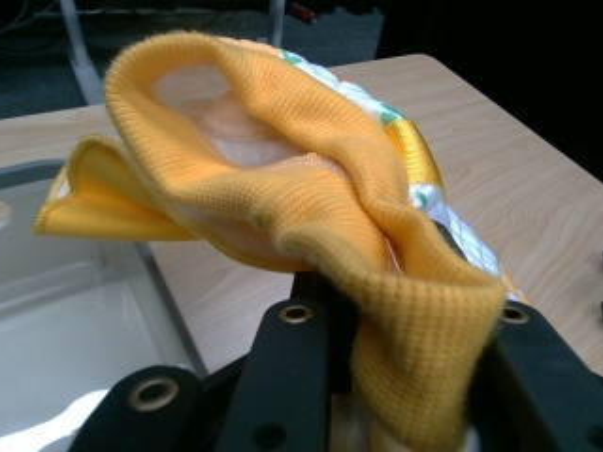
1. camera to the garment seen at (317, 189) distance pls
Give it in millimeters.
81
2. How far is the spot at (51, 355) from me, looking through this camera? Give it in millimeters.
259
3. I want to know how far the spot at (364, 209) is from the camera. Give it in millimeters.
83
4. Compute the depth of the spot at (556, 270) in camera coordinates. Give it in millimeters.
369
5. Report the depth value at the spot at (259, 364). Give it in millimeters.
62
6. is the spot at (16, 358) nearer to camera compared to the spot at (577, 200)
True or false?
True.
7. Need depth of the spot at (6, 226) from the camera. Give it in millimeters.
254
